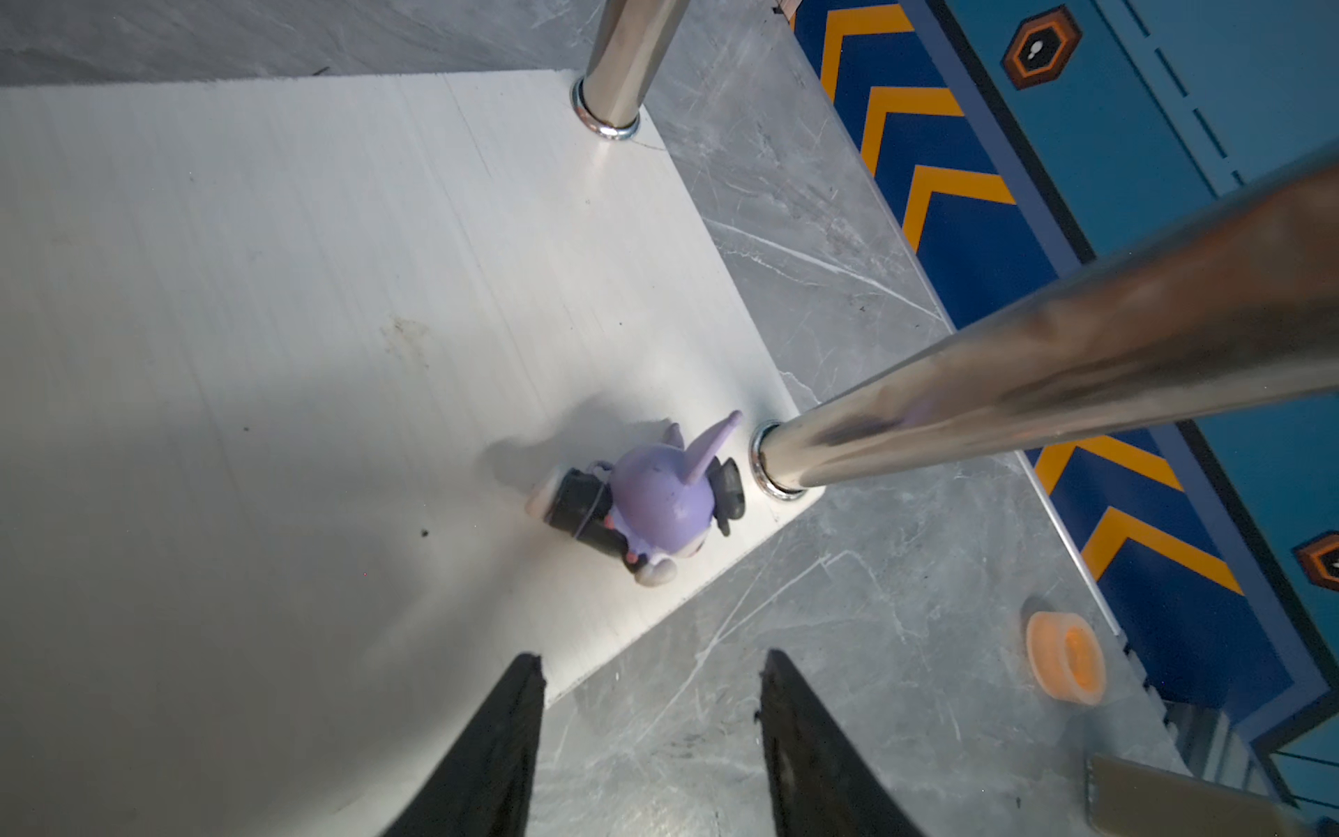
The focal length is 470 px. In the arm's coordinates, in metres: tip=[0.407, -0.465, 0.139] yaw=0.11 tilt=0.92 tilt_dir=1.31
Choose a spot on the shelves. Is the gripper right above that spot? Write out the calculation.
Shelves: pixel (290, 289)
Going straight down, the gripper lands at: (580, 652)
Gap right in the image ≈ -0.092 m
Gap up in the image ≈ 0.091 m
Image right, in the arm's axes = (cos(yaw), sin(yaw)) = (cos(0.11), sin(0.11)) = (0.994, 0.110)
Image up, in the arm's axes = (-sin(yaw), cos(yaw)) = (-0.110, 0.994)
Move = gap right × image right + gap up × image up = -0.092 × (0.994, 0.110) + 0.091 × (-0.110, 0.994) = (-0.101, 0.080) m
Goal = tip + move = (0.407, -0.465) + (-0.101, 0.080) = (0.306, -0.385) m
Distance to move = √((-0.101)² + 0.080²) = 0.129 m
Lined up (within 0.02 m)? 0.129 ≥ 0.02, so no
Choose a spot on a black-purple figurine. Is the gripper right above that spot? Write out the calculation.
Black-purple figurine: pixel (660, 500)
Going straight down, the gripper lands at: (580, 652)
Gap right in the image ≈ 0.009 m
Gap up in the image ≈ 0.037 m
Image right, in the arm's axes = (cos(yaw), sin(yaw)) = (cos(0.11), sin(0.11)) = (0.994, 0.110)
Image up, in the arm's axes = (-sin(yaw), cos(yaw)) = (-0.110, 0.994)
Move = gap right × image right + gap up × image up = 0.009 × (0.994, 0.110) + 0.037 × (-0.110, 0.994) = (0.005, 0.038) m
Goal = tip + move = (0.407, -0.465) + (0.005, 0.038) = (0.412, -0.427) m
Distance to move = √(0.005² + 0.038²) = 0.038 m
Lined up (within 0.02 m)? 0.038 ≥ 0.02, so no
